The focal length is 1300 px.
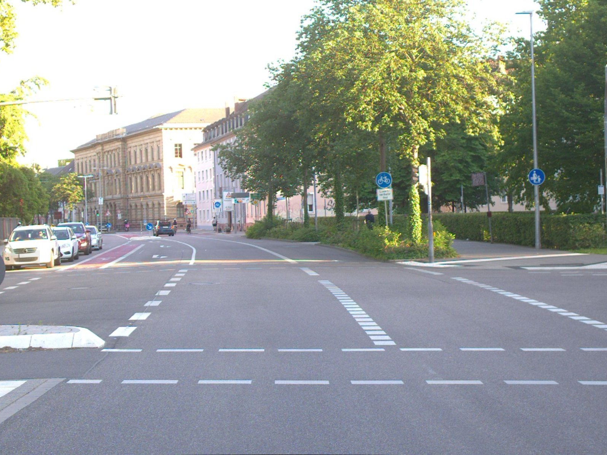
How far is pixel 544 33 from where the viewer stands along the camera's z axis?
1863 inches

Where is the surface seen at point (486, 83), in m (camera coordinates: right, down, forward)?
(5.91, -4.61, 42.02)

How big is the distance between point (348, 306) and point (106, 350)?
780cm

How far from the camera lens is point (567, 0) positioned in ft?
179

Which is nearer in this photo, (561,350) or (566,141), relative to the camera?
(561,350)

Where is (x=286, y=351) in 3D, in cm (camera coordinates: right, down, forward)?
(-20, 145, 1531)

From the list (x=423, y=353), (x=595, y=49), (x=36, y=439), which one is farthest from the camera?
(x=595, y=49)

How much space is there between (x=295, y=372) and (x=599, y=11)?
36261 mm

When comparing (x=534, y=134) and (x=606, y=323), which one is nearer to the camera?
(x=606, y=323)

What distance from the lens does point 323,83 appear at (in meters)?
43.3

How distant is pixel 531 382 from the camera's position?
12.4 meters

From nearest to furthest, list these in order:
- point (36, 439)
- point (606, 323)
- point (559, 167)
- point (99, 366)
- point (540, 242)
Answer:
point (36, 439) → point (99, 366) → point (606, 323) → point (540, 242) → point (559, 167)

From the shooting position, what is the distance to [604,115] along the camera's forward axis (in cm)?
4487

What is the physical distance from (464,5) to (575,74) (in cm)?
607

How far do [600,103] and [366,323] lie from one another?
1129 inches

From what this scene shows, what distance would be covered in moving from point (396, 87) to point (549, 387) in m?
29.7

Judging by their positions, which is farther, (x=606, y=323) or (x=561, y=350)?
(x=606, y=323)

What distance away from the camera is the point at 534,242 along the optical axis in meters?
51.2

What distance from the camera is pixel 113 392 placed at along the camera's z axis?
37.7ft

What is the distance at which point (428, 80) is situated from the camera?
4149 cm

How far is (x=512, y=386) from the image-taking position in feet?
39.5

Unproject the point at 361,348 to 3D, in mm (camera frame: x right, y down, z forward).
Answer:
(689, 1427, 15477)

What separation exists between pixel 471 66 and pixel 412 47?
212 centimetres
